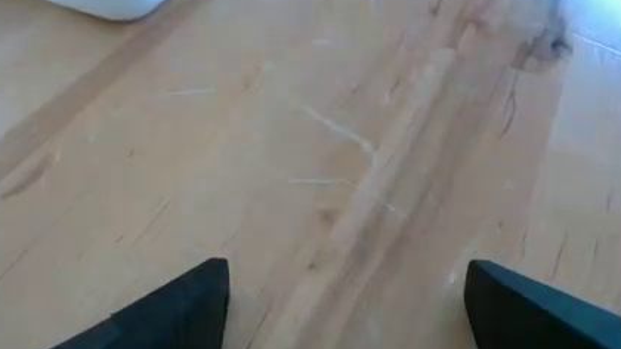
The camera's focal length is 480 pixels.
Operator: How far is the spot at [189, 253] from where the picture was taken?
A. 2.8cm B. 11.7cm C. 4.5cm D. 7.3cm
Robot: B
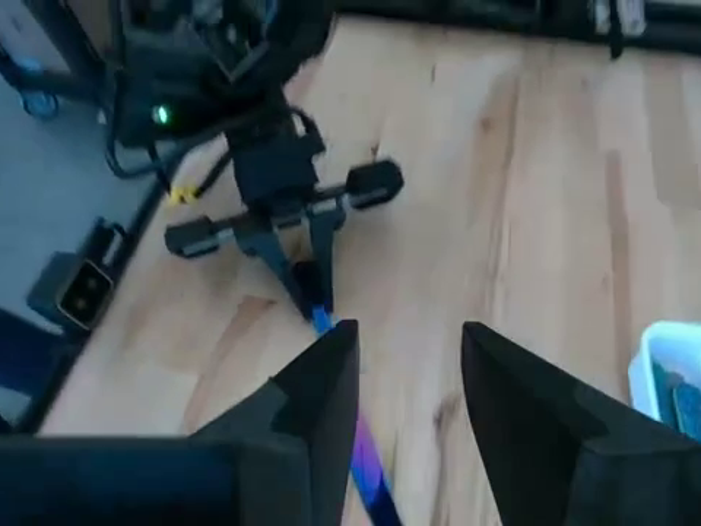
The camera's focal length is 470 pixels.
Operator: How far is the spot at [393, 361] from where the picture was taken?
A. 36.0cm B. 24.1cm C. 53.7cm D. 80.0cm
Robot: A
